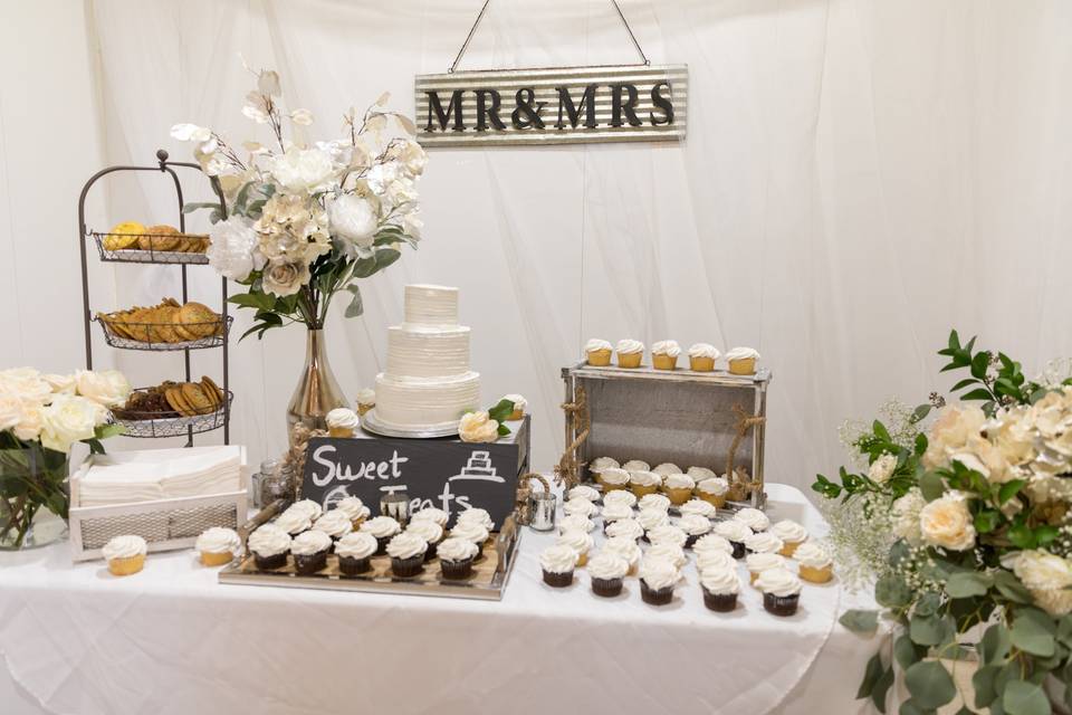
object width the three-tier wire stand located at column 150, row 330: 0.3 m
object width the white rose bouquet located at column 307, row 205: 0.5 m
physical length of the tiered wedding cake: 0.3 m
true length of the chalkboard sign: 0.4 m
